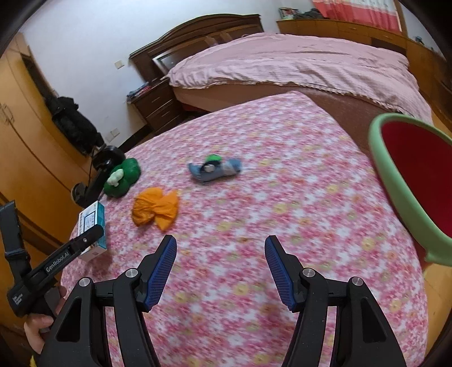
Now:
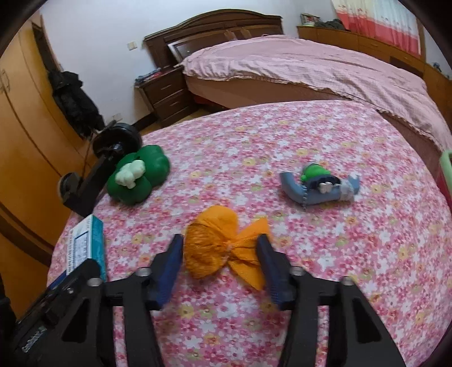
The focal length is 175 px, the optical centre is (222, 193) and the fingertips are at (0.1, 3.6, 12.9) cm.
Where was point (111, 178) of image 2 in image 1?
[105, 183]
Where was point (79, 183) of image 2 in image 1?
[85, 189]
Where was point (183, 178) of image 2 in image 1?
[146, 176]
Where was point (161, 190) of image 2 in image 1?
[134, 185]
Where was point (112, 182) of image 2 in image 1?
[106, 185]
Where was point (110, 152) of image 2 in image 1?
[104, 166]
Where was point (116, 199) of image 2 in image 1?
[110, 196]
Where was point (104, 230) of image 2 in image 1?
[104, 213]
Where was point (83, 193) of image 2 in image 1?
[89, 195]
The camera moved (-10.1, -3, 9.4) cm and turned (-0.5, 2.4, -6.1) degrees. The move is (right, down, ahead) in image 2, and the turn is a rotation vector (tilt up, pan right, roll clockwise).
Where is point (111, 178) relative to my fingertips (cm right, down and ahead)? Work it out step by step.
In image 1: (105, 183)
Lens distortion: too large to triangulate
Estimated depth ≈ 19.4 cm
Right of the camera ≈ -14.4 cm
Down from the camera ≈ -1.9 cm
From the fingertips = (right, down, depth) - fingertips = (-14.4, -1.9, 19.4) - (0.1, 3.6, 12.9) = (-14.5, -5.5, 6.5) cm
Between the fingers? no
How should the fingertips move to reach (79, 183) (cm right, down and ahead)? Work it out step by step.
In image 1: (85, 189)
Lens distortion: too large to triangulate
Estimated depth ≈ 19.0 cm
Right of the camera ≈ -20.8 cm
Down from the camera ≈ -1.4 cm
From the fingertips = (right, down, depth) - fingertips = (-20.8, -1.4, 19.0) - (0.1, 3.6, 12.9) = (-20.9, -5.0, 6.1) cm
Between the fingers? no
